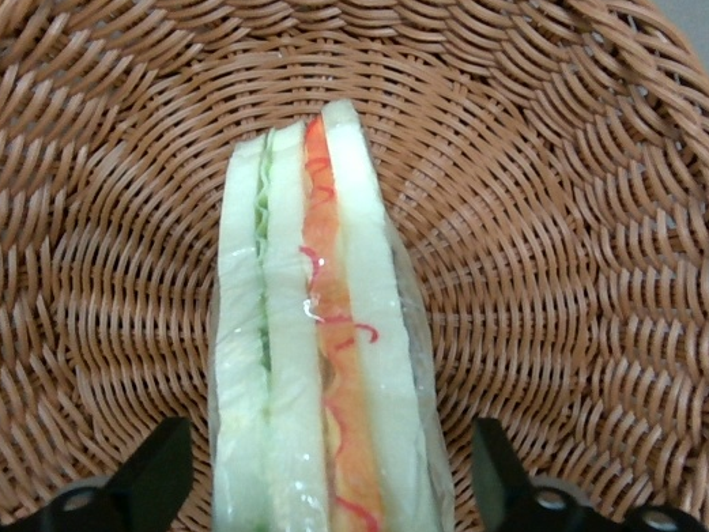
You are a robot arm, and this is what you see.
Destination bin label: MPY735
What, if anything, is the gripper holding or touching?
It does not appear to be holding anything
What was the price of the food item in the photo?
The photo cannot show its price
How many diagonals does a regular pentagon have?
A regular pentagon has five diagonals.
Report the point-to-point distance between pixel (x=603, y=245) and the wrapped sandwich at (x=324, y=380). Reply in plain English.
The straight-line distance between pixel (x=603, y=245) and the wrapped sandwich at (x=324, y=380) is 0.128 m.
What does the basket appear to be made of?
Woven brown wicker or rattan-like strands
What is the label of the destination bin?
The destination bin is labelled MPY735.
